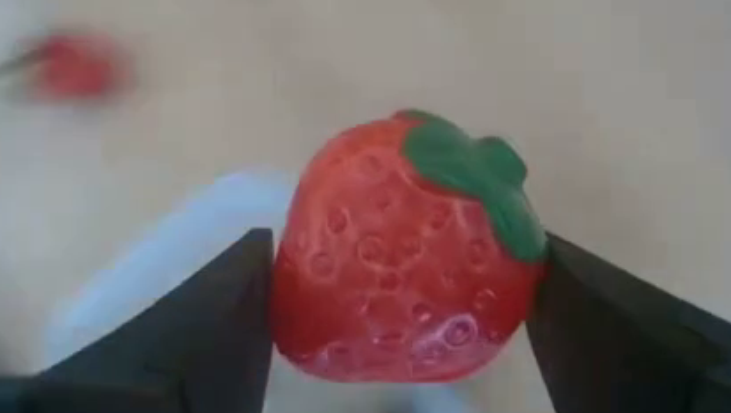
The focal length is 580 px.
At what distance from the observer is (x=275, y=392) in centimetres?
23.8

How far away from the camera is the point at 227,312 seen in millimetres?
74

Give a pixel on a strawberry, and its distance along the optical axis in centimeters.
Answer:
(400, 270), 8.2 centimeters

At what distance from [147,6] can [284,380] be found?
0.166 meters

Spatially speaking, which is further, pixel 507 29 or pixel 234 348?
pixel 507 29

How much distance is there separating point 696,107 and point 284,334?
161 mm

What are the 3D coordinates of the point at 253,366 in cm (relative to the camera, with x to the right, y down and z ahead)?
(-1.6, 2.3, 8.6)

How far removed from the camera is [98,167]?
254mm

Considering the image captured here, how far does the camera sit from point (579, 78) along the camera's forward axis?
7.66 inches

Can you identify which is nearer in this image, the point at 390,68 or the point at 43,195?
the point at 390,68

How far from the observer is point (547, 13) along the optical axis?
0.196m

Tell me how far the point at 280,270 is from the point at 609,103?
0.147m

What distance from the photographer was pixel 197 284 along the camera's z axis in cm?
8.0

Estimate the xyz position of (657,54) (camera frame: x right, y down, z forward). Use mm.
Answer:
(96, -50, 187)

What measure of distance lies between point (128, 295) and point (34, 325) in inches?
2.19

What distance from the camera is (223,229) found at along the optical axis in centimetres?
23.8

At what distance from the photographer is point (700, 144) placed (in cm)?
18.6

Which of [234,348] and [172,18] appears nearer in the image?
[234,348]
